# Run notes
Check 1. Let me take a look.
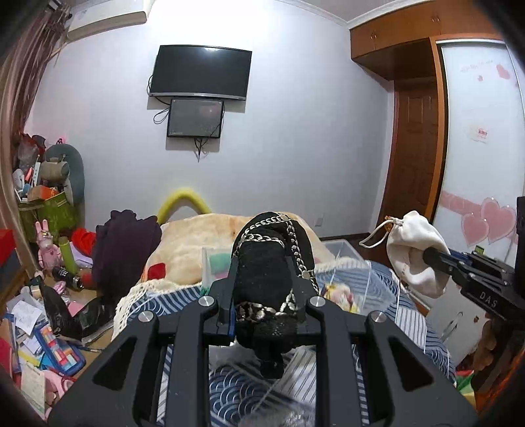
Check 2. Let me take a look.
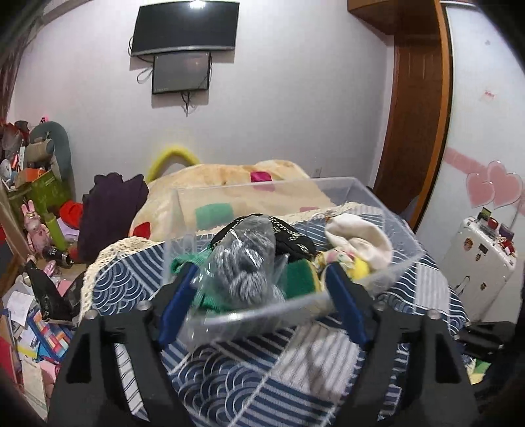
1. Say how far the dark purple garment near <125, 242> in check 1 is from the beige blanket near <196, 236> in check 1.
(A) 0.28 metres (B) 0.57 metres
A
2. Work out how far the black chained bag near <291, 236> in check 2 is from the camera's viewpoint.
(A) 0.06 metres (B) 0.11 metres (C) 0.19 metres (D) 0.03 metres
C
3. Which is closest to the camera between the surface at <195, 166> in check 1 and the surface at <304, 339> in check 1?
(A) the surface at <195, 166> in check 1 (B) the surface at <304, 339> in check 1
B
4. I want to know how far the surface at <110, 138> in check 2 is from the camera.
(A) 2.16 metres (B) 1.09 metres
B
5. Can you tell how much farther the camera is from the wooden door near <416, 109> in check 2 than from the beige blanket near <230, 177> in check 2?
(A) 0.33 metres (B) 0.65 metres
B
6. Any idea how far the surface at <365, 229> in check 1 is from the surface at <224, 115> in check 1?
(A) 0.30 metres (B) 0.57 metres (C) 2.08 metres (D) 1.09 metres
C
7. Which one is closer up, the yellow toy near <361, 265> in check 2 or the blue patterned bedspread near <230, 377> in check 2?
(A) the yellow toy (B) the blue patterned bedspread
B
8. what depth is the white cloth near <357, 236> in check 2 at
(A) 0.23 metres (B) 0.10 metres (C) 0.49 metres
A
